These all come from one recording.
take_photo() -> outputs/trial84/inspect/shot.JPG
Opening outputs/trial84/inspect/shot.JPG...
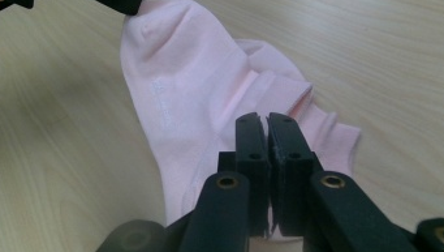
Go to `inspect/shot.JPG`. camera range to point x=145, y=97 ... 206 millimetres
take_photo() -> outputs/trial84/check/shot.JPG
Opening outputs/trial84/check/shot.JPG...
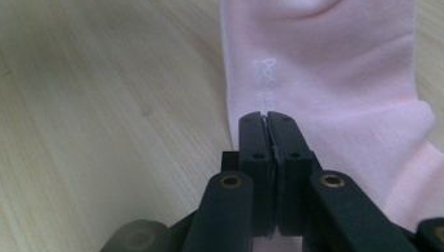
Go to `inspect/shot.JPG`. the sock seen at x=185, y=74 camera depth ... 202 millimetres
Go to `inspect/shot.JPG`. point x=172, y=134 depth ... 185 millimetres
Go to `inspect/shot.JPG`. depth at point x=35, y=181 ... 235 millimetres
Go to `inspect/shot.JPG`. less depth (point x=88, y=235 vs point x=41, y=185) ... point x=88, y=235
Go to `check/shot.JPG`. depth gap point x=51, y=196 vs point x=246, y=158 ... 42 millimetres
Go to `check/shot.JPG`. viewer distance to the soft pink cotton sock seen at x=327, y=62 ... 117 millimetres
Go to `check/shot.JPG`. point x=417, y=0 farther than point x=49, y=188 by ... 39 millimetres
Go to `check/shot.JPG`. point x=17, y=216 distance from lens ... 112 millimetres
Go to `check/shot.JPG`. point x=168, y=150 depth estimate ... 120 millimetres
